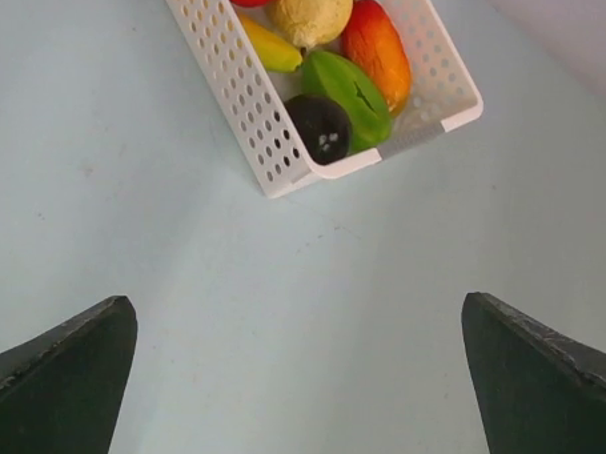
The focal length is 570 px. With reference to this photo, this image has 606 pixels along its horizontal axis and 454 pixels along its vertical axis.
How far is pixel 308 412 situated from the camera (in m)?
0.432

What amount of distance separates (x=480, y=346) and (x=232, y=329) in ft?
1.007

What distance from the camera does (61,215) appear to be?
1.267 ft

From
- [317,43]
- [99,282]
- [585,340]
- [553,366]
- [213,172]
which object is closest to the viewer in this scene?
[553,366]

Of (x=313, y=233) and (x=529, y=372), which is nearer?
(x=529, y=372)

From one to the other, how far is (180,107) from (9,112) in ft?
0.402

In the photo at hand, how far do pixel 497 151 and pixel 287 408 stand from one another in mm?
376

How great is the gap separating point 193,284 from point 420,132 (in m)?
0.215

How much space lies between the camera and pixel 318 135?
44.1 centimetres

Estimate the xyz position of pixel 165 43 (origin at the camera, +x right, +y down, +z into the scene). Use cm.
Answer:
(-11.1, -14.9, 46.5)

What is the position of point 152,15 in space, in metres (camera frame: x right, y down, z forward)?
(-0.122, -0.172, 0.466)

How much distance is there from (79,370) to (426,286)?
44.4 centimetres

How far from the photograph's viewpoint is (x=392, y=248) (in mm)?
518

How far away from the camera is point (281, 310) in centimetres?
44.6

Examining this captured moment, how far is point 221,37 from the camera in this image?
1.392ft

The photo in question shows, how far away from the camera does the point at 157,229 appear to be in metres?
0.416

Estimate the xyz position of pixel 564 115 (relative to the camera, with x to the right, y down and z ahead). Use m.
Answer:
(0.327, -0.140, 0.717)

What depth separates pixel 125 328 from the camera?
141 mm

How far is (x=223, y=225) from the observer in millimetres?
442

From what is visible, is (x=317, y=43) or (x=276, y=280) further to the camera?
(x=317, y=43)

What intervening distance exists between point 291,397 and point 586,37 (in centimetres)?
58.5

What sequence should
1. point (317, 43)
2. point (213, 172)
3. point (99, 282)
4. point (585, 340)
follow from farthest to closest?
point (585, 340), point (317, 43), point (213, 172), point (99, 282)

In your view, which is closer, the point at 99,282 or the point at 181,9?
the point at 99,282
